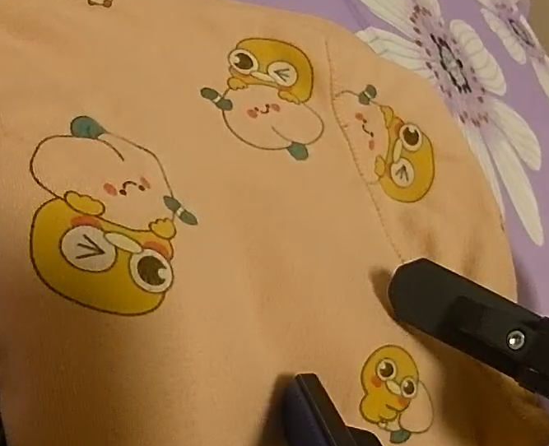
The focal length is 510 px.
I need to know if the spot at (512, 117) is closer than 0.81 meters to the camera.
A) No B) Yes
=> B) Yes
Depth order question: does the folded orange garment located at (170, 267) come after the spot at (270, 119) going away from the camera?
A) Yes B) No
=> B) No
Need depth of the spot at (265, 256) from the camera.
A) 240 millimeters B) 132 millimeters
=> B) 132 millimeters
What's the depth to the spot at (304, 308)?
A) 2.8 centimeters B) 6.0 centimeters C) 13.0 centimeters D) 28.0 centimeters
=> C) 13.0 centimeters
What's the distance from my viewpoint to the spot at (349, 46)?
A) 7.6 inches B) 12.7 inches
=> A) 7.6 inches
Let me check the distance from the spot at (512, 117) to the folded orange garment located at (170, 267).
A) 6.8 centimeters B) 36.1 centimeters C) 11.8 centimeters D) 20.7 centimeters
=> B) 36.1 centimeters
